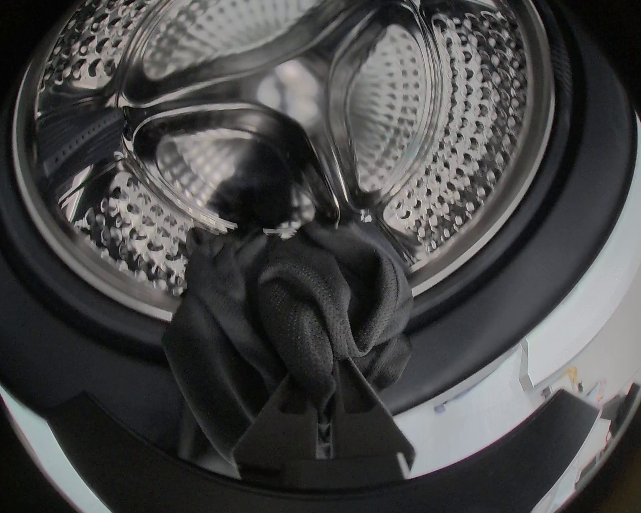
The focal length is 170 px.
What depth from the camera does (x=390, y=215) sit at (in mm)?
317

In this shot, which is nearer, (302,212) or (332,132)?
(332,132)

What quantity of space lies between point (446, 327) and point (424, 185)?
0.26 meters

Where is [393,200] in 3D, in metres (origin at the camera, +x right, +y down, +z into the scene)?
(0.144, -0.107, 0.313)

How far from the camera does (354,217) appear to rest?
33.2 centimetres

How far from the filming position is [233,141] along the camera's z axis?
0.648 ft

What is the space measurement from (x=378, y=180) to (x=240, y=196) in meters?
0.25

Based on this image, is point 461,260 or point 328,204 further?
point 328,204

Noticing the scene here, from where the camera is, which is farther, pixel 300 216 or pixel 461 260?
pixel 300 216

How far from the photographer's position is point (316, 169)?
0.825ft

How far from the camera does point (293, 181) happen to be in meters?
0.26

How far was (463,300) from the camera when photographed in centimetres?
10.6

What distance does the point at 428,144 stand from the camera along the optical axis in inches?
9.77

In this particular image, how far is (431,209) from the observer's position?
0.25 meters

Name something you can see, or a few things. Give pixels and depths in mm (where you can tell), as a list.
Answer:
- soft black cloth [294,313]
- shiny drum [428,113]: 216 mm

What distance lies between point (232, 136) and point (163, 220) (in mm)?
151

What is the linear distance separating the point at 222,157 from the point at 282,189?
0.10 meters

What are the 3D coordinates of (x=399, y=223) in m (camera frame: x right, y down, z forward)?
(0.148, -0.060, 0.302)
